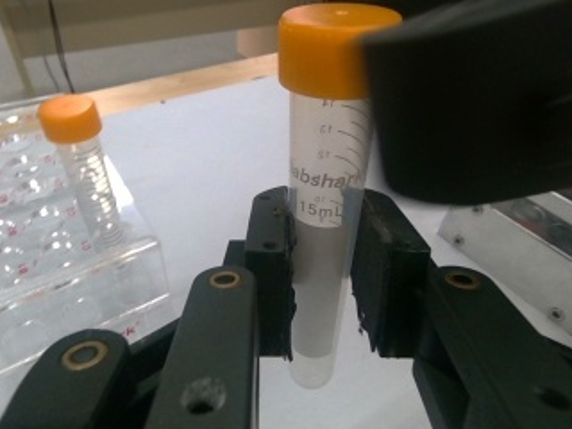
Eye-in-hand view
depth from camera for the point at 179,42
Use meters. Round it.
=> approx. 2.39 m
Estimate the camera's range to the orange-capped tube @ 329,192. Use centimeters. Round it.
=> approx. 7 cm
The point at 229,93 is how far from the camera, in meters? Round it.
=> approx. 0.43 m
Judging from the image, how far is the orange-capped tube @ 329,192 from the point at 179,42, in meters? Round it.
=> approx. 2.63 m
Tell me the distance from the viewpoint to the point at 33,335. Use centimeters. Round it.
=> approx. 16 cm
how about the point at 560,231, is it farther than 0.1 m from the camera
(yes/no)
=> yes
